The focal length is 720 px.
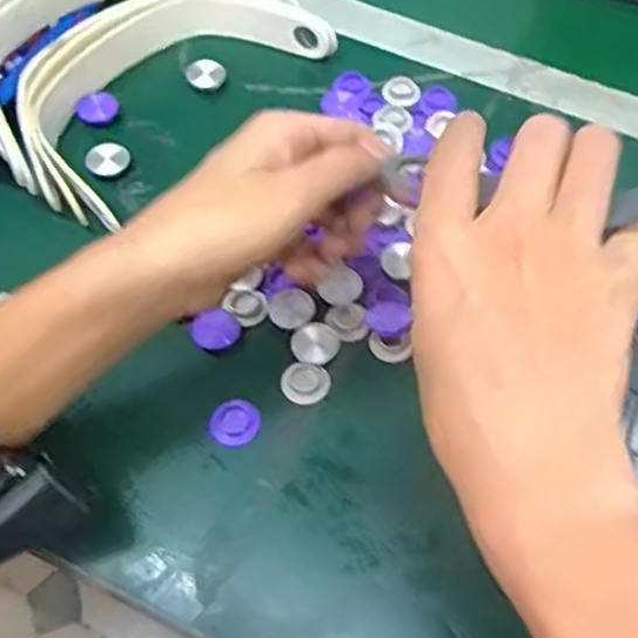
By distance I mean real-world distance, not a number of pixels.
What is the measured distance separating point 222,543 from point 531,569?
18.7 cm

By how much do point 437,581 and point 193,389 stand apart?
16.3 cm

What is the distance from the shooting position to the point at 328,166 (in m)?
0.32

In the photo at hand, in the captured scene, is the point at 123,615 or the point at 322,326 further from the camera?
the point at 123,615

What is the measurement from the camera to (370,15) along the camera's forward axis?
0.55 meters

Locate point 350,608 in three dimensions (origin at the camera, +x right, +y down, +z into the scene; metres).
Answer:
(0.016, 0.138, 0.335)

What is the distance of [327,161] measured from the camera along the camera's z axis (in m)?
0.32

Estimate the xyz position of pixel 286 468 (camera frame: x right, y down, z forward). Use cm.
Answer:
(-1.6, 7.8, 37.2)

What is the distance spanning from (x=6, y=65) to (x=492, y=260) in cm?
40.3

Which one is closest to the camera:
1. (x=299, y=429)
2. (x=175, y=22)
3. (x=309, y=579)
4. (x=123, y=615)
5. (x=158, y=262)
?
(x=158, y=262)

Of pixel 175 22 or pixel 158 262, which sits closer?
pixel 158 262

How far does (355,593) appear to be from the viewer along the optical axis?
13.29 inches

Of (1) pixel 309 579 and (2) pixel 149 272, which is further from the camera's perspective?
(1) pixel 309 579

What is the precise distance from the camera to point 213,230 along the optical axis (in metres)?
0.30

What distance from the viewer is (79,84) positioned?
1.632 ft

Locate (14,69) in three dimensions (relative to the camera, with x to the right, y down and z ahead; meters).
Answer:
(-0.193, -0.159, 0.503)

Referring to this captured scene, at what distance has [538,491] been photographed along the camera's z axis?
21.2cm

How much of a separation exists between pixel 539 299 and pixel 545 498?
0.204ft

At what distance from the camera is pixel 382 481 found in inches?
14.21

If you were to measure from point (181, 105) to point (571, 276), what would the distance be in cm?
36.3

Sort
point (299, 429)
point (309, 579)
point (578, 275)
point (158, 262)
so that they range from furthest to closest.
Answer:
point (299, 429), point (309, 579), point (158, 262), point (578, 275)

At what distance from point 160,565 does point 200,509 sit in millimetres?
32

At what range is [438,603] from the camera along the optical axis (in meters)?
0.33
